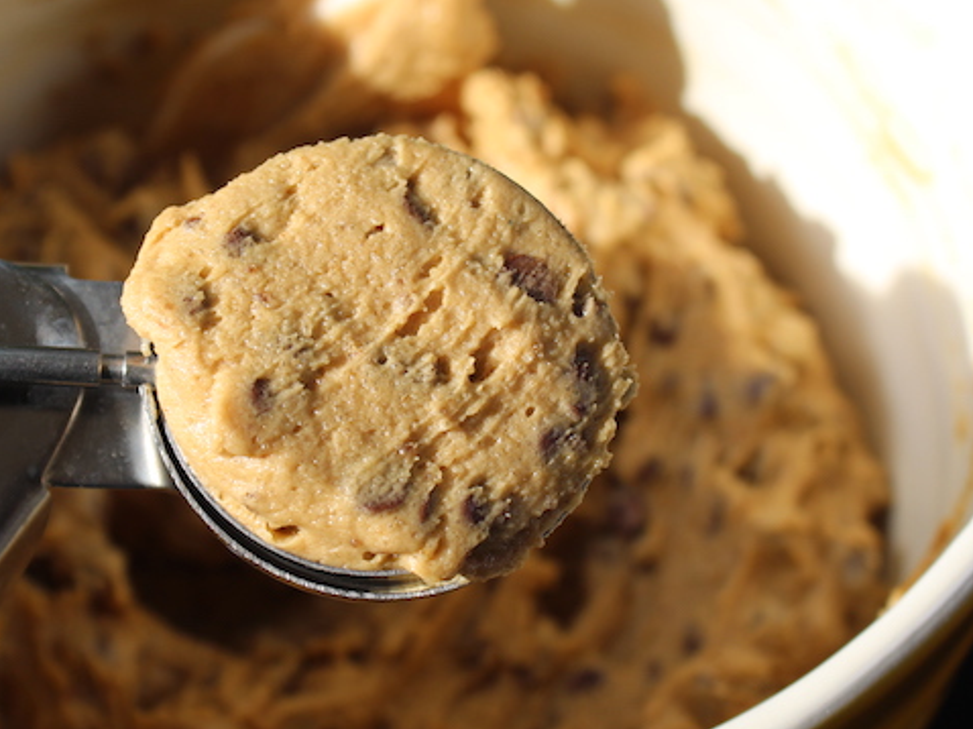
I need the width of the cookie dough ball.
2.0 inches.

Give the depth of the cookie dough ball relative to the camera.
7.8 inches.

